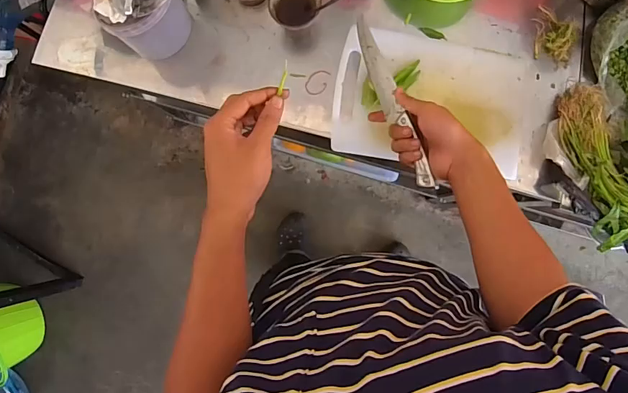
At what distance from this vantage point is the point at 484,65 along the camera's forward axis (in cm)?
65.1

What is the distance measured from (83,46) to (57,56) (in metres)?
0.06

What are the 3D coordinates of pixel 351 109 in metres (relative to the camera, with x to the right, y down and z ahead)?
(0.057, -0.132, 0.667)

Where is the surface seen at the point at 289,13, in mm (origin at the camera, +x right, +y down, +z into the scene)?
(-38, -274, 625)

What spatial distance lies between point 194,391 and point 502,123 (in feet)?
1.90

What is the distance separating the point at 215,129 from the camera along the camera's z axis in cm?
43.4

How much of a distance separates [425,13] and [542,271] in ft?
1.69

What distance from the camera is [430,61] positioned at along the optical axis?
0.66m

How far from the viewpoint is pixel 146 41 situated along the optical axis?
65.6 centimetres

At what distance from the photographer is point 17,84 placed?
149.1 centimetres

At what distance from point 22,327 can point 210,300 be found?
135.4 centimetres

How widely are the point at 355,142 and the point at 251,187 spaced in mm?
275

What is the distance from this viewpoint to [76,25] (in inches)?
27.03

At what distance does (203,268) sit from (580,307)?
1.181 ft

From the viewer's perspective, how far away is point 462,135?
0.52 metres

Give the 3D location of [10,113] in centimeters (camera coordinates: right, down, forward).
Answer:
(-123.1, -30.7, 145.1)

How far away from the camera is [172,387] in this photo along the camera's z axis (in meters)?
0.40

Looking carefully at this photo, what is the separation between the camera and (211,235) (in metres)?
0.42
